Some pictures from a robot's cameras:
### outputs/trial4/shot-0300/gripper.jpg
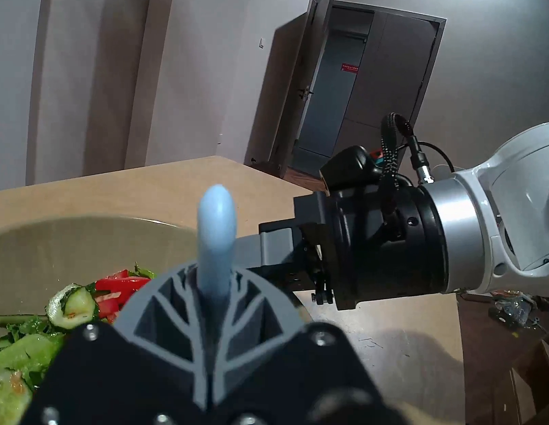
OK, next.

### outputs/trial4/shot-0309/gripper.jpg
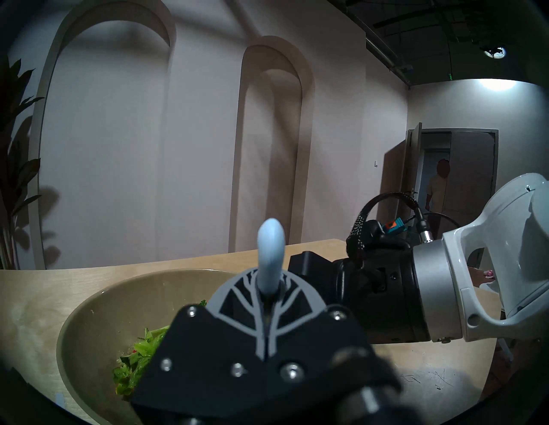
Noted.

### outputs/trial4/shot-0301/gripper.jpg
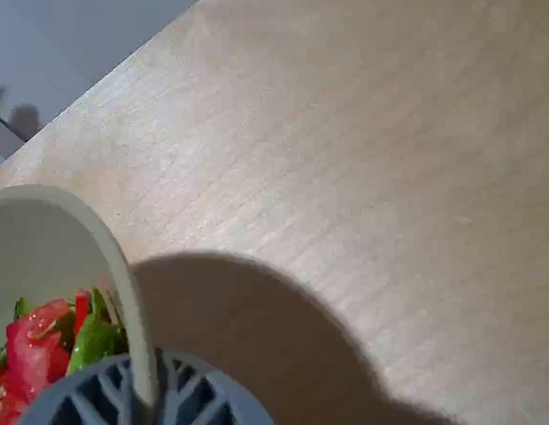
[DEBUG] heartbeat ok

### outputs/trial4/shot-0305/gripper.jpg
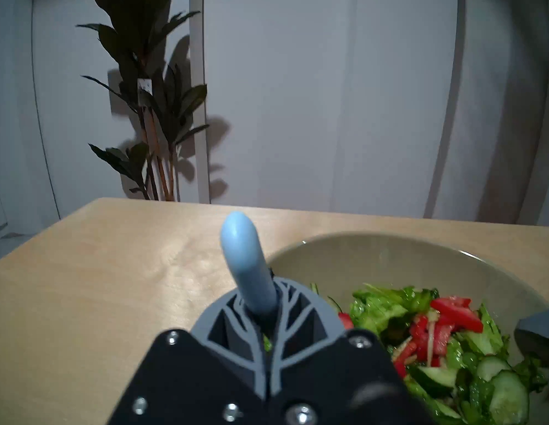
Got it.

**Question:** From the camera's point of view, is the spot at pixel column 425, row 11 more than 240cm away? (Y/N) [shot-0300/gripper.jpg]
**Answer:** Y

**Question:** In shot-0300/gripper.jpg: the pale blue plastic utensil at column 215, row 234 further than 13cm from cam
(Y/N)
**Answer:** N

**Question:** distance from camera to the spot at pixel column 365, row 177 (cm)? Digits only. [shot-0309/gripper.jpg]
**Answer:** 304

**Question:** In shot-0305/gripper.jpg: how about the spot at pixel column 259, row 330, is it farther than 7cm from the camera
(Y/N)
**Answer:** Y

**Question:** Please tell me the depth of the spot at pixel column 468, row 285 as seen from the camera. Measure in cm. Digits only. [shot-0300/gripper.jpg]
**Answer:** 21

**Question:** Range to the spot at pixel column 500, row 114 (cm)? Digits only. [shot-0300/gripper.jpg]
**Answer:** 347

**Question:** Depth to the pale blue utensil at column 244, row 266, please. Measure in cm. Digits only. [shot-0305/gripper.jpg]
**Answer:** 9

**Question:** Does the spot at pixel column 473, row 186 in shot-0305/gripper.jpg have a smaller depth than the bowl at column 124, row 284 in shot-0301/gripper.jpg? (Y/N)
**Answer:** N

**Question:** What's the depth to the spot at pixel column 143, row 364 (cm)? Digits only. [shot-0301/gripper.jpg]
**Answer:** 10

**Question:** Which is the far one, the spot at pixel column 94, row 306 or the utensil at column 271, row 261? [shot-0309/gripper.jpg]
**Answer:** spot at pixel column 94, row 306

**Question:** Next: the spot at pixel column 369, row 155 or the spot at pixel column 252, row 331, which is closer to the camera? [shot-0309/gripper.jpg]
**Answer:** spot at pixel column 252, row 331

